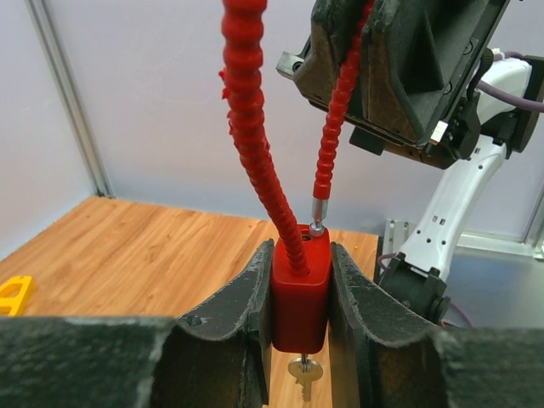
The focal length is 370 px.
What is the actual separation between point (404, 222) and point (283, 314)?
73.9 centimetres

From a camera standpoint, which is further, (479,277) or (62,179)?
(62,179)

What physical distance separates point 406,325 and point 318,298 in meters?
0.04

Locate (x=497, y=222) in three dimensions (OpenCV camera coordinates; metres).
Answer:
(0.463, 0.038, 0.710)

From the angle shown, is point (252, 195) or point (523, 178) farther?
point (252, 195)

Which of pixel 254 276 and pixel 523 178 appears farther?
pixel 523 178

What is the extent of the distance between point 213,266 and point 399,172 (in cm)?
41.4

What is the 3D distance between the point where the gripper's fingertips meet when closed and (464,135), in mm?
189

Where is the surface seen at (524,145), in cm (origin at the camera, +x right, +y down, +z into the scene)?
(32.4, -7.5, 44.2)

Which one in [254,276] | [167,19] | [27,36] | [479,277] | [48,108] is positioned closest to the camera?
[254,276]

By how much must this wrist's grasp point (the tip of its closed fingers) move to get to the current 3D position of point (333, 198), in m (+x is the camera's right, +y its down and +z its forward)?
(0.126, -0.031, 0.668)

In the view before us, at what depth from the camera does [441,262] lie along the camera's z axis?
43.6cm

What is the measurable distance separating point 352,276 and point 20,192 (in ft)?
2.89

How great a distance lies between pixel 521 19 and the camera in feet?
1.73

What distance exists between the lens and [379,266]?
0.68 m

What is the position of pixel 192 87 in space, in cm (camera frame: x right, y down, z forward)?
(-16.2, -24.1, 77.7)

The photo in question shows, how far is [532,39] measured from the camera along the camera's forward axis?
53.6 cm

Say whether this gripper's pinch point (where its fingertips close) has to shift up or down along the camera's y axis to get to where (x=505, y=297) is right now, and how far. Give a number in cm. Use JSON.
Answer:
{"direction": "down", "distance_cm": 14.2}

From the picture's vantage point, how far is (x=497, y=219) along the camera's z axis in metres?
0.71

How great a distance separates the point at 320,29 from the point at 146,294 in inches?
25.51

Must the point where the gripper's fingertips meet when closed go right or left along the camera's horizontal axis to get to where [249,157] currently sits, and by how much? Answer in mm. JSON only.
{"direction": "left", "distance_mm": 17}

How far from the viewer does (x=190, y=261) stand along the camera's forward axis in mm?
725

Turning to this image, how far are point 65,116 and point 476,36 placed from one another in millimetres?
930

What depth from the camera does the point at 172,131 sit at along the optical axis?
0.85 meters

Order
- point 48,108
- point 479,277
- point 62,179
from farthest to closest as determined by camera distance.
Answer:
point 62,179
point 48,108
point 479,277

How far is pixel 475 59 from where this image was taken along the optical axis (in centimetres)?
14.3

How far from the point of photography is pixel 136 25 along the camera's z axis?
0.74 m
